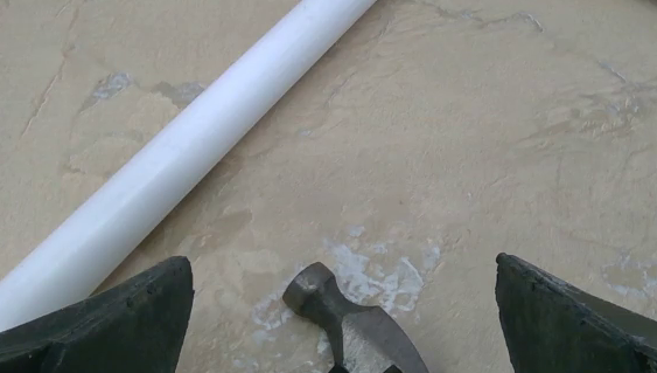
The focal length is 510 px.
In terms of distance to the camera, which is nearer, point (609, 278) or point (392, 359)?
point (392, 359)

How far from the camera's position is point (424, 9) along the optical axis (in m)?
0.269

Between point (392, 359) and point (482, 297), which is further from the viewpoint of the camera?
point (482, 297)

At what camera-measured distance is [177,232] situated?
212 millimetres

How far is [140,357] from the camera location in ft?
0.363

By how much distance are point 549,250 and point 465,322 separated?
48 millimetres

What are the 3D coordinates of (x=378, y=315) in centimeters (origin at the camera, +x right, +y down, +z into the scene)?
(1.8, 4.5, 17.9)

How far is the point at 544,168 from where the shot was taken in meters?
0.224

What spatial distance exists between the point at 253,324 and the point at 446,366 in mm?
73

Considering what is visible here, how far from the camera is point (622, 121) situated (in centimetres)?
23.5

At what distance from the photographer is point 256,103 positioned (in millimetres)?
217

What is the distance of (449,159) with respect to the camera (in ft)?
0.745

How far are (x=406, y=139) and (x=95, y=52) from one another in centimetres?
16.2

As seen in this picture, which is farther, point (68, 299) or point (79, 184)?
point (79, 184)

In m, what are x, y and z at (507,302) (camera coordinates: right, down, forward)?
(0.048, 0.031, 0.134)

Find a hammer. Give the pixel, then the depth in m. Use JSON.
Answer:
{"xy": [365, 349], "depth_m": 0.172}

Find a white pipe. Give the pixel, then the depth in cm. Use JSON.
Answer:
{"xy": [231, 115], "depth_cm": 21.0}

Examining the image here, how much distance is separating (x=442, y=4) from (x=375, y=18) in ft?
0.128

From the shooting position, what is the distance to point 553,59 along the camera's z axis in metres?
0.253
